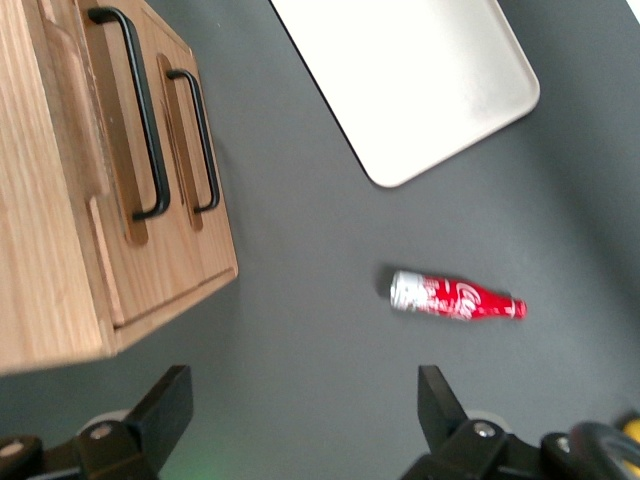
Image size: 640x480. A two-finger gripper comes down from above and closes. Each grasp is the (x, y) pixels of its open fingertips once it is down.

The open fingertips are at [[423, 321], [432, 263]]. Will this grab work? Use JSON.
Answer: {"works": true}

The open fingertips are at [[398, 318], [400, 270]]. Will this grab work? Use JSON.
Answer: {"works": false, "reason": "off_balance"}

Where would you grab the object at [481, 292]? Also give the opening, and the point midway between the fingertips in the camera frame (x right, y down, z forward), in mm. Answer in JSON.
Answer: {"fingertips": [[450, 320], [460, 274]], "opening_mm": 70, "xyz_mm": [191, 84, 562]}

